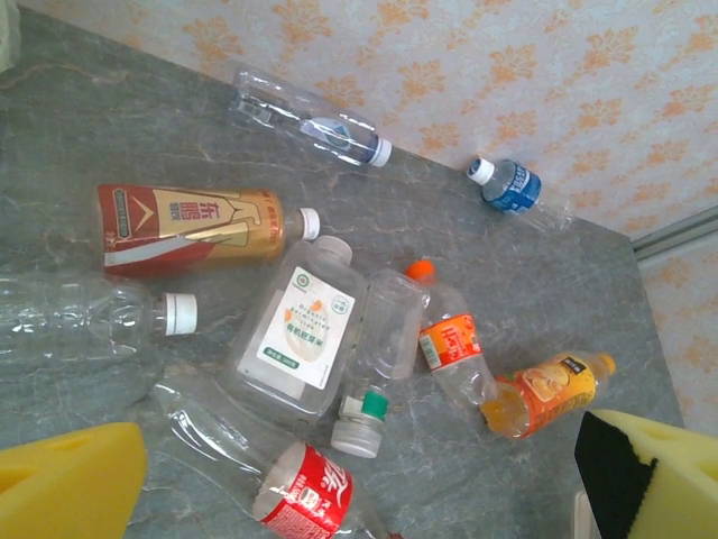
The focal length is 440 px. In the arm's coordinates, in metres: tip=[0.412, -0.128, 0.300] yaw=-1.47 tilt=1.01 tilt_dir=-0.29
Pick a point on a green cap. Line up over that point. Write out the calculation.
Green cap: at (374, 405)
Where the gripper would land: (157, 468)
Error right in the picture ≈ 0.154 m
Error up in the picture ≈ 0.048 m
Picture right, in the arm's axes = (cos(yaw), sin(yaw)) = (cos(-1.47), sin(-1.47)) = (0.101, -0.995)
Picture up, in the arm's axes = (-sin(yaw), cos(yaw)) = (0.995, 0.101)
Move = error right × picture right + error up × picture up = 0.154 × (0.101, -0.995) + 0.048 × (0.995, 0.101) = (0.063, -0.148) m
New position = tip + move = (0.412, -0.128) + (0.063, -0.148) = (0.475, -0.276) m
Length of the move = √(0.063² + (-0.148)²) = 0.161 m
Already lined up (within 0.02 m)? 0.161 ≥ 0.02, so no
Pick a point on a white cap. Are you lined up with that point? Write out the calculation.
White cap: at (182, 314)
Where the gripper would land: (157, 468)
Error right in the picture ≈ -0.007 m (measured parallel to the ground, though from here the point appears right of the landing spot)
Error up in the picture ≈ 0.100 m
Picture right, in the arm's axes = (cos(yaw), sin(yaw)) = (cos(-1.47), sin(-1.47)) = (0.101, -0.995)
Picture up, in the arm's axes = (-sin(yaw), cos(yaw)) = (0.995, 0.101)
Move = error right × picture right + error up × picture up = -0.007 × (0.101, -0.995) + 0.100 × (0.995, 0.101) = (0.099, 0.017) m
New position = tip + move = (0.412, -0.128) + (0.099, 0.017) = (0.511, -0.111) m
Length of the move = √(0.099² + 0.017²) = 0.100 m
Lined up (within 0.02 m)? 0.100 ≥ 0.02, so no
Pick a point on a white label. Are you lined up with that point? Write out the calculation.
White label: at (294, 330)
Where the gripper would land: (157, 468)
Error right in the picture ≈ 0.079 m
Error up in the picture ≈ 0.101 m
Picture right, in the arm's axes = (cos(yaw), sin(yaw)) = (cos(-1.47), sin(-1.47)) = (0.101, -0.995)
Picture up, in the arm's axes = (-sin(yaw), cos(yaw)) = (0.995, 0.101)
Move = error right × picture right + error up × picture up = 0.079 × (0.101, -0.995) + 0.101 × (0.995, 0.101) = (0.108, -0.068) m
New position = tip + move = (0.412, -0.128) + (0.108, -0.068) = (0.520, -0.196) m
Length of the move = √(0.108² + (-0.068)²) = 0.128 m
Lined up (within 0.02 m)? 0.128 ≥ 0.02, so no
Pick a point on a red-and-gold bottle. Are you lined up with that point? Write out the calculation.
Red-and-gold bottle: at (185, 228)
Where the gripper would land: (157, 468)
Error right in the picture ≈ -0.018 m (measured parallel to the ground, though from here the point appears right of the landing spot)
Error up in the picture ≈ 0.160 m
Picture right, in the arm's axes = (cos(yaw), sin(yaw)) = (cos(-1.47), sin(-1.47)) = (0.101, -0.995)
Picture up, in the arm's axes = (-sin(yaw), cos(yaw)) = (0.995, 0.101)
Move = error right × picture right + error up × picture up = -0.018 × (0.101, -0.995) + 0.160 × (0.995, 0.101) = (0.157, 0.034) m
New position = tip + move = (0.412, -0.128) + (0.157, 0.034) = (0.569, -0.094) m
Length of the move = √(0.157² + 0.034²) = 0.161 m
Lined up (within 0.02 m)? 0.161 ≥ 0.02, so no
